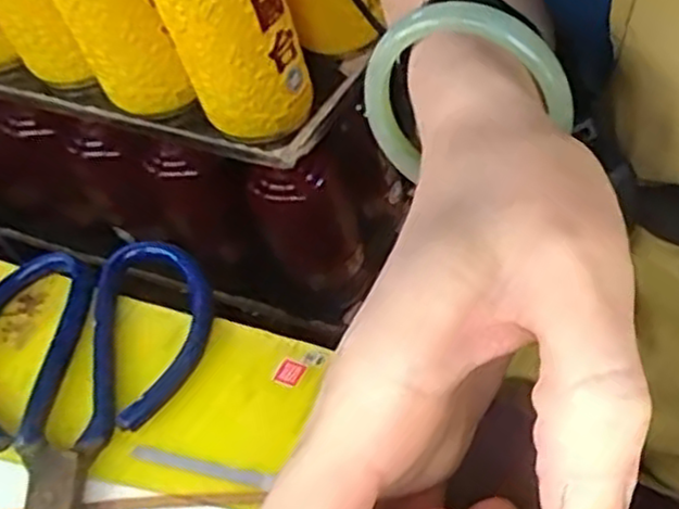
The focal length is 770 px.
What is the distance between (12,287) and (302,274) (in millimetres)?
472

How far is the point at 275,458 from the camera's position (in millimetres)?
281

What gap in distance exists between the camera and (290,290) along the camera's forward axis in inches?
32.49

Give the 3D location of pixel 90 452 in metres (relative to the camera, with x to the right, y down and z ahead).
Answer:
(-0.085, 0.071, 0.292)

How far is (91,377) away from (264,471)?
0.261 ft

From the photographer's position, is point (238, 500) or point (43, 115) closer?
point (238, 500)

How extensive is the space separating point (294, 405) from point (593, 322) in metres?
0.173

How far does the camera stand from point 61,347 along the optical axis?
0.324m

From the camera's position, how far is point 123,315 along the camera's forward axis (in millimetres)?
331

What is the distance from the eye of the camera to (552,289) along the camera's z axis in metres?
0.146

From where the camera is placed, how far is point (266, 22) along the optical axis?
61.6cm

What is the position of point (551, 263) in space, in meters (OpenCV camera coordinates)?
(0.042, 0.002, 0.148)

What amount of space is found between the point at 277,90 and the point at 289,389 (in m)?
0.394

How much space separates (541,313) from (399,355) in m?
0.030

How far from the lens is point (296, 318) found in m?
0.804

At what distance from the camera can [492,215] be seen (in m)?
0.165

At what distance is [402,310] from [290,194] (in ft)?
1.854

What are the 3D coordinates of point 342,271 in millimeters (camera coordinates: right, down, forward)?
(7, 19, 792)

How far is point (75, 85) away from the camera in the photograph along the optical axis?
78.8 cm

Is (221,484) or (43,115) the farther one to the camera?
(43,115)
